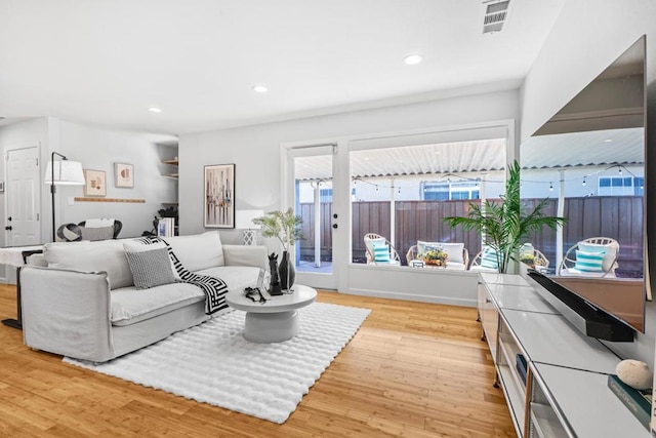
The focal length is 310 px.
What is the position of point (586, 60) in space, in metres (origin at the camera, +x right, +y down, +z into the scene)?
(1.48, -0.91, 1.79)

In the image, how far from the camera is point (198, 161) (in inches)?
211

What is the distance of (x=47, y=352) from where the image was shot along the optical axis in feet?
8.13

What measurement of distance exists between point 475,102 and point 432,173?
94cm

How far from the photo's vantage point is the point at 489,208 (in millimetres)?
3158

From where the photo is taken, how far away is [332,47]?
263 cm

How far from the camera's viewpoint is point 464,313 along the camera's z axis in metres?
3.46

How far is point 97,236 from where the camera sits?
14.3 feet

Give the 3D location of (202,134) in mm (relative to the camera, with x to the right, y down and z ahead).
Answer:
(-2139, -1432, 5328)

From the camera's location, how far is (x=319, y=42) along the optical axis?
2.55 metres

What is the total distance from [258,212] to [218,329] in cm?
195

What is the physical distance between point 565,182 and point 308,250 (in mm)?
3389

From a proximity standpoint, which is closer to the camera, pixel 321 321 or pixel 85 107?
pixel 321 321

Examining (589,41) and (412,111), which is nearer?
(589,41)

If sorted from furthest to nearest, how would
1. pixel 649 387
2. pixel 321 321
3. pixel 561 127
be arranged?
pixel 321 321
pixel 561 127
pixel 649 387

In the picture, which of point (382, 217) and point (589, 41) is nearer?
point (589, 41)

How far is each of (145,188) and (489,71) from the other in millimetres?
5788

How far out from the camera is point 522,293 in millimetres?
2256

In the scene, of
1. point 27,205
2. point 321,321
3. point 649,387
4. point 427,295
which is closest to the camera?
point 649,387

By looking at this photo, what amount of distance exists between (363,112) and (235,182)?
230cm

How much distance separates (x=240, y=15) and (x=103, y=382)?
8.65ft

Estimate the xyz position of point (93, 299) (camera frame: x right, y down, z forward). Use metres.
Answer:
(-1.65, 0.56, 2.20)

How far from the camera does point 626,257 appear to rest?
1247 mm
